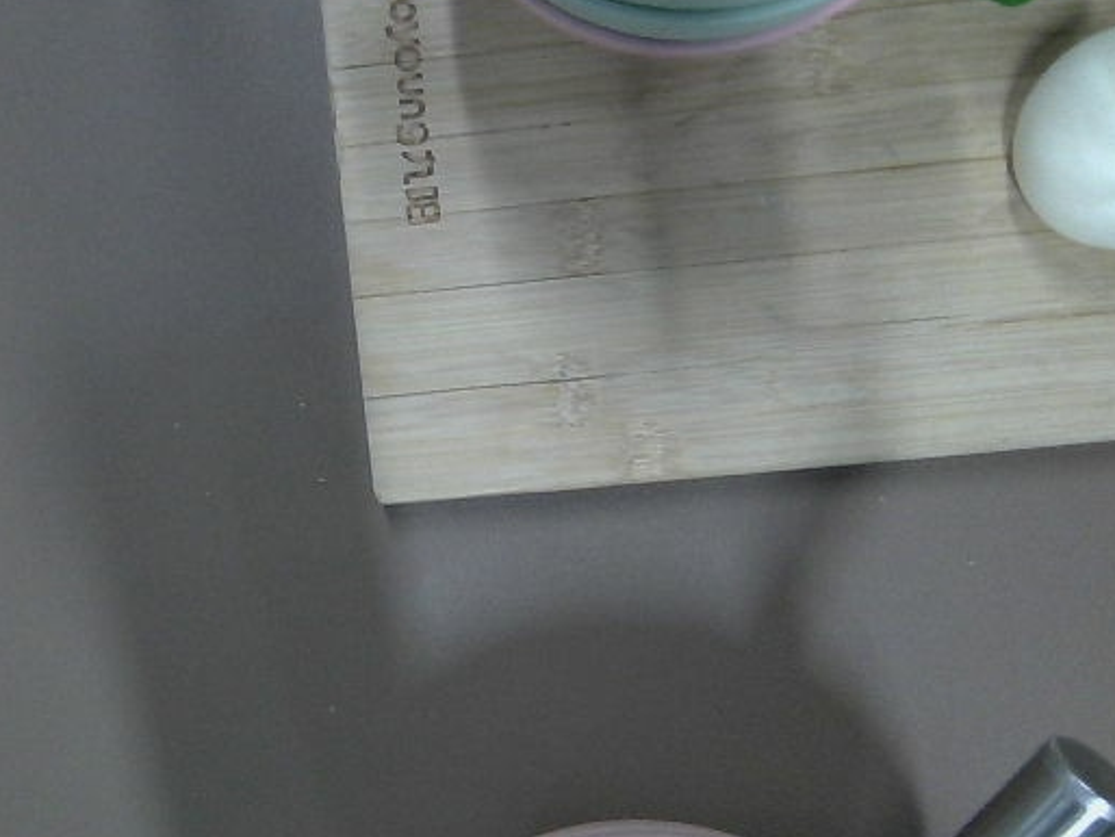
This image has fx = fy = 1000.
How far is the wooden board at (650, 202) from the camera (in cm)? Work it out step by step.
True size ≈ 19.9 cm
Edge pixels: (343, 202), (1020, 202)
Apparent size = 1020 - 343 = 677 px
Distance from the camera = focal length × true size / apparent size = 1000 × 19.9 / 677 = 29.4 cm
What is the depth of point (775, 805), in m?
0.332
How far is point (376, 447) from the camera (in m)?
0.310
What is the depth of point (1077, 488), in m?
0.316
